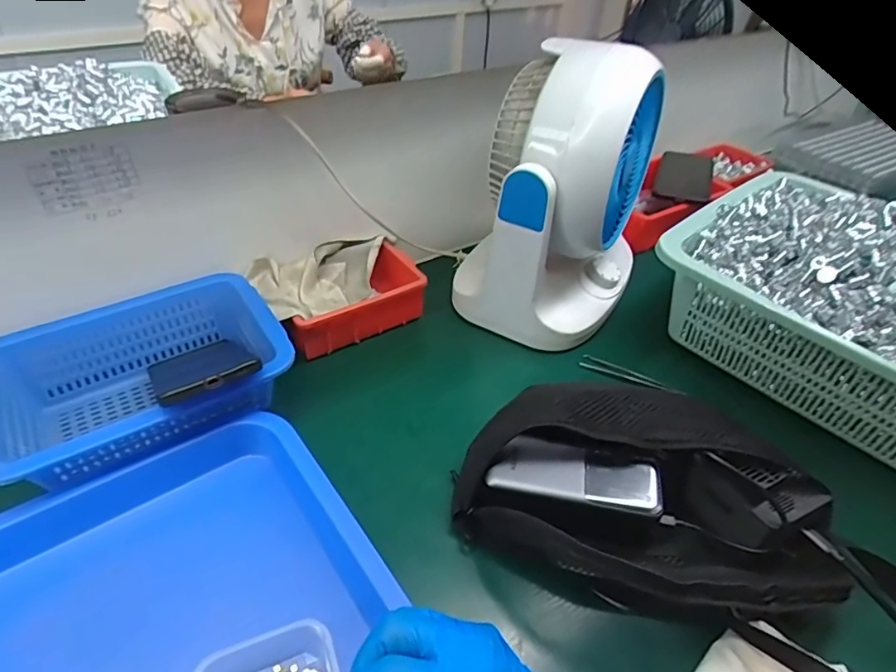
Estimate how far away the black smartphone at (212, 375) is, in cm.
46.7
